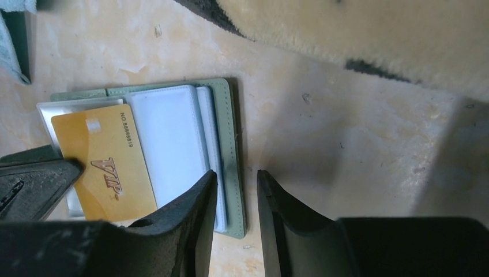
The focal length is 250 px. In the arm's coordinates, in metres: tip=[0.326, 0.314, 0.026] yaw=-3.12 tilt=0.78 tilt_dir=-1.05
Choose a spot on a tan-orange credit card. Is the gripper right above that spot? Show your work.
Tan-orange credit card: at (96, 132)
Going straight down, the gripper lands at: (241, 172)
Error right in the picture ≈ -0.101 m
Error up in the picture ≈ 0.020 m
Picture right, in the arm's axes = (cos(yaw), sin(yaw)) = (cos(-3.12), sin(-3.12)) = (-1.000, -0.022)
Picture up, in the arm's axes = (-sin(yaw), cos(yaw)) = (0.022, -1.000)
Move = error right × picture right + error up × picture up = -0.101 × (-1.000, -0.022) + 0.020 × (0.022, -1.000) = (0.101, -0.018) m
Target = tip + move = (0.326, 0.314) + (0.101, -0.018) = (0.427, 0.296) m
Distance to move = √(0.101² + (-0.018)²) = 0.103 m
Lined up (within 0.02 m)? 0.103 ≥ 0.02, so no
